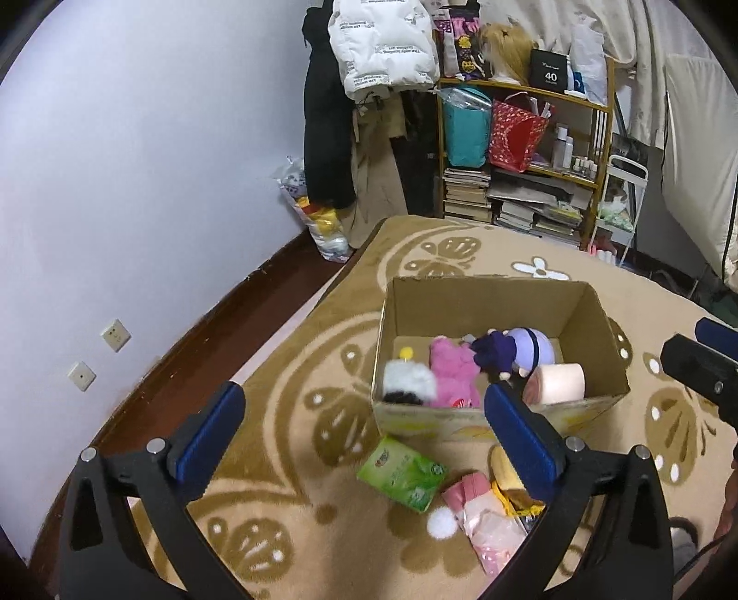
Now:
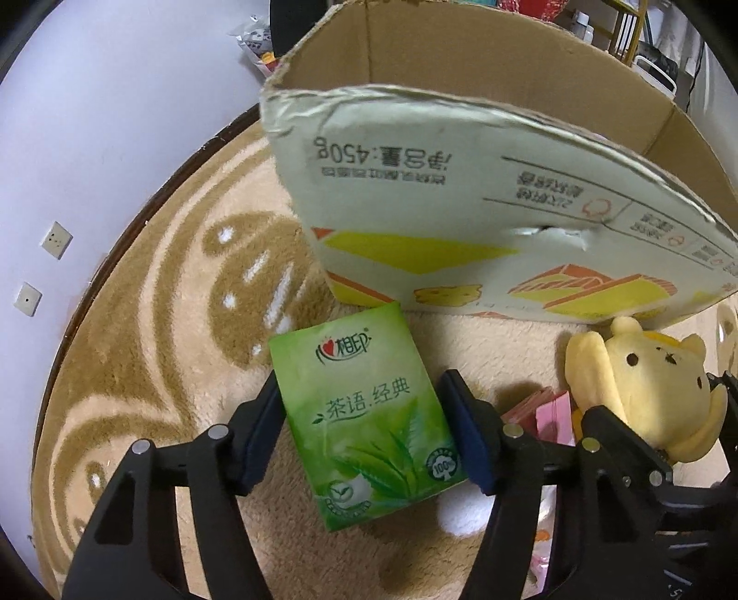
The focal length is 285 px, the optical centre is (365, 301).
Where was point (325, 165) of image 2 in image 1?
[386, 413]
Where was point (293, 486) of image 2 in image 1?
[361, 516]
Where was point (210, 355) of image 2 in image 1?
[316, 461]
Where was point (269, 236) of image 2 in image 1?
[343, 402]
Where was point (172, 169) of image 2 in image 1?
[221, 295]
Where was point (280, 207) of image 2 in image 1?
[348, 385]
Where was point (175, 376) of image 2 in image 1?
[293, 471]
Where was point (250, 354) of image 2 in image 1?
[337, 461]
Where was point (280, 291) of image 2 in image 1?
[352, 430]
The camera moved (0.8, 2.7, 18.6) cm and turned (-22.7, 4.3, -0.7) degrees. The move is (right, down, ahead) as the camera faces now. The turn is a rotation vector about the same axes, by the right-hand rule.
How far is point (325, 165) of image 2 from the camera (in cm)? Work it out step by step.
Match in image 1: (386, 413)
Lens distortion: too large to triangulate
Depth by eye ≈ 5.3 cm
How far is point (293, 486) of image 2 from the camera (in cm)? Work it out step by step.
Match in image 1: (361, 516)
Lens distortion: too large to triangulate
Depth by eye ≈ 10.9 cm
